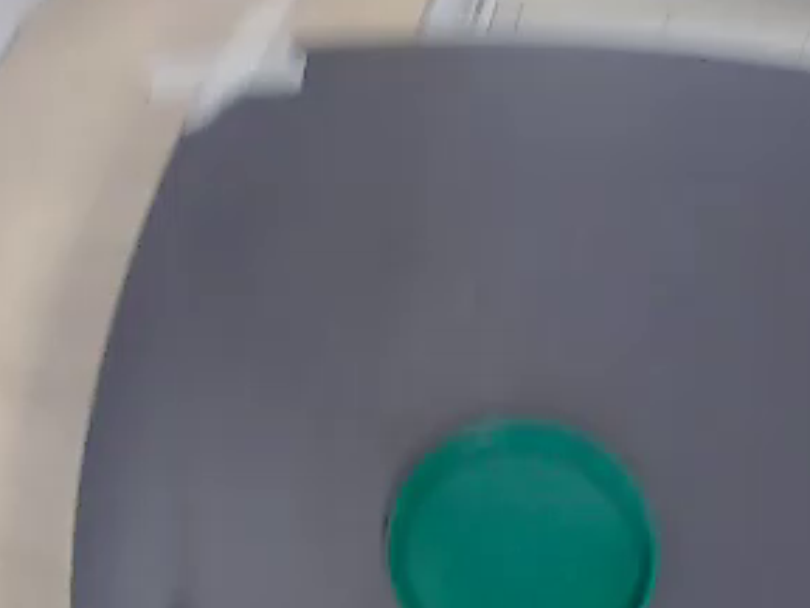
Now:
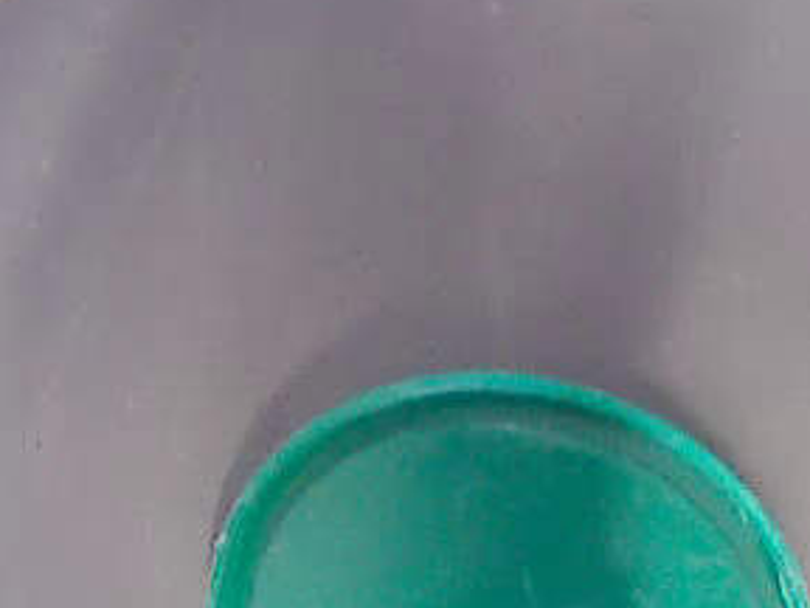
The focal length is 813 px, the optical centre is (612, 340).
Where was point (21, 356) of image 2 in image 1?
[246, 473]
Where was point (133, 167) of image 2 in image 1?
[308, 380]
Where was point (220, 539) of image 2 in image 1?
[384, 528]
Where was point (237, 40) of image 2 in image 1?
[349, 320]
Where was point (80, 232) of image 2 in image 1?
[281, 411]
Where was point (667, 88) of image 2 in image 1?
[539, 322]
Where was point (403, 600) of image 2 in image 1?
[470, 531]
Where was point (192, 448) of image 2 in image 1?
[366, 493]
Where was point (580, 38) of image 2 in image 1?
[501, 307]
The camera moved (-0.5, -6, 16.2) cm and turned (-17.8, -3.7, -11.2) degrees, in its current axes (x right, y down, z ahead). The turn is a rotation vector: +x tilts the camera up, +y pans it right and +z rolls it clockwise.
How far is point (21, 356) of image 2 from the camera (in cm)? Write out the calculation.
Same point in image 1: (246, 473)
Lens distortion: too large to triangulate
Depth by eye ≈ 9.9 cm
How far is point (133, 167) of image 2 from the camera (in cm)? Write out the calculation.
Same point in image 1: (308, 380)
Lens distortion: too large to triangulate
Depth by eye ≈ 10.4 cm
